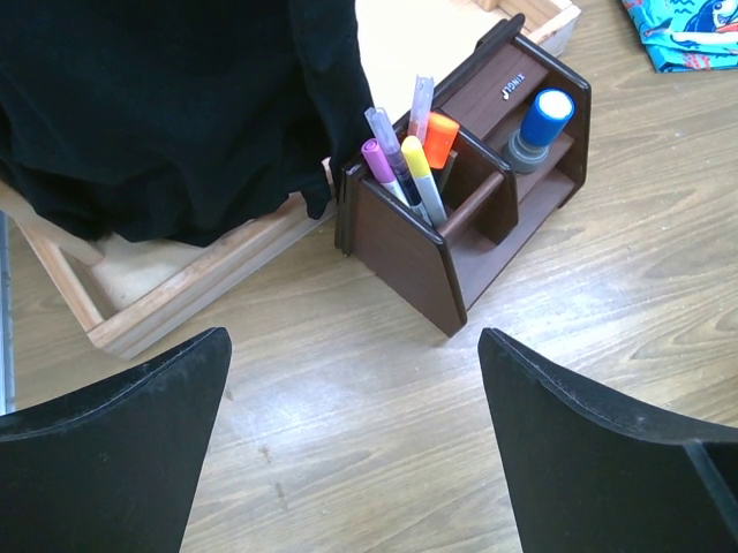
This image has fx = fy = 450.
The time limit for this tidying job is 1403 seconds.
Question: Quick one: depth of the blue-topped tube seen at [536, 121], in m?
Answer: 0.316

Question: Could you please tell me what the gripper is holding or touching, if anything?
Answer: Nothing that can be seen.

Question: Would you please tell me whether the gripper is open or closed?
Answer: It is open.

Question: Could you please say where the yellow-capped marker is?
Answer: The yellow-capped marker is in the dark brown wooden organizer.

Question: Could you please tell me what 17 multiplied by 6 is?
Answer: 17 multiplied by 6 is 102.

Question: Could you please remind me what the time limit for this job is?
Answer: The time limit for this job is 1403 seconds.

